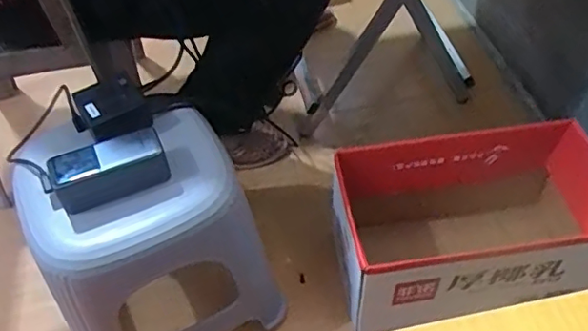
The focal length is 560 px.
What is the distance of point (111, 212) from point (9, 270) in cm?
39.7

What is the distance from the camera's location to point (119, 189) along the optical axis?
0.650m

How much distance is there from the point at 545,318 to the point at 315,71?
1.065 m

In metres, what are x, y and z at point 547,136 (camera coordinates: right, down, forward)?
(0.380, -0.043, 0.844)

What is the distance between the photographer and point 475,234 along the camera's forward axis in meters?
0.945

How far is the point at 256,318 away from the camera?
79.6cm

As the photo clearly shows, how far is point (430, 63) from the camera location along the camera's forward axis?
1.181 meters

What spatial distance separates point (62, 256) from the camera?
2.027ft

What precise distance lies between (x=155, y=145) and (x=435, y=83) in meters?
0.722

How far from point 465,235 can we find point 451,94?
35.9 centimetres

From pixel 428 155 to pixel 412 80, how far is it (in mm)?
387

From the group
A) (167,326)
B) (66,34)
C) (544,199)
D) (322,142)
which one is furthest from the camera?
(322,142)

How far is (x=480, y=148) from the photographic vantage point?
841 millimetres

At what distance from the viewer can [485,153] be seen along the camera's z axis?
0.848 metres

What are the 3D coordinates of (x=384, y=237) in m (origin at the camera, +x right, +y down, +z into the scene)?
(0.153, 0.122, 0.946)

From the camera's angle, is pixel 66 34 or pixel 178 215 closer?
pixel 178 215

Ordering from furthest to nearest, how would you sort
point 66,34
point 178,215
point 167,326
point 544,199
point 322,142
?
point 322,142, point 544,199, point 66,34, point 167,326, point 178,215

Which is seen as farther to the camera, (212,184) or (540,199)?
(540,199)

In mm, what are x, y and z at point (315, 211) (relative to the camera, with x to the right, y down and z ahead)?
(38, 78, 957)

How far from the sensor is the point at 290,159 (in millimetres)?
1077

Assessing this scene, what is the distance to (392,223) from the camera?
0.959 m

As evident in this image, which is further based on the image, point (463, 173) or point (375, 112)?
point (375, 112)

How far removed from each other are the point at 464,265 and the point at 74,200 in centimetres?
47.4
